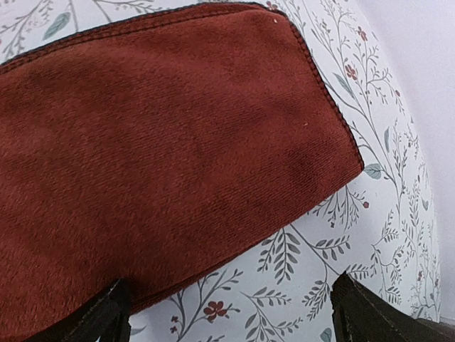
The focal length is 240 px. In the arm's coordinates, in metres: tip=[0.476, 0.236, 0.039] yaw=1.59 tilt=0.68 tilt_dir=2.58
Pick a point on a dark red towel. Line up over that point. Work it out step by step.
Dark red towel: pixel (168, 137)
Going straight down, the gripper lands at: (209, 274)
Offset right in the image: about -0.023 m
Offset up in the image: about 0.068 m
Image right, in the arm's axes = (cos(yaw), sin(yaw)) = (cos(1.59), sin(1.59)) = (-0.019, 1.000)
Image up, in the arm's axes = (-sin(yaw), cos(yaw)) = (-1.000, -0.019)
Move = offset right * image right + offset up * image up = -0.023 * (-0.019, 1.000) + 0.068 * (-1.000, -0.019) = (-0.068, -0.024) m
New position = tip + move = (0.476, 0.236) + (-0.068, -0.024) = (0.408, 0.212) m
Distance to move = sqrt((-0.068)^2 + (-0.024)^2) = 0.072 m
Lined up already (within 0.02 m)? 0.072 >= 0.02, so no
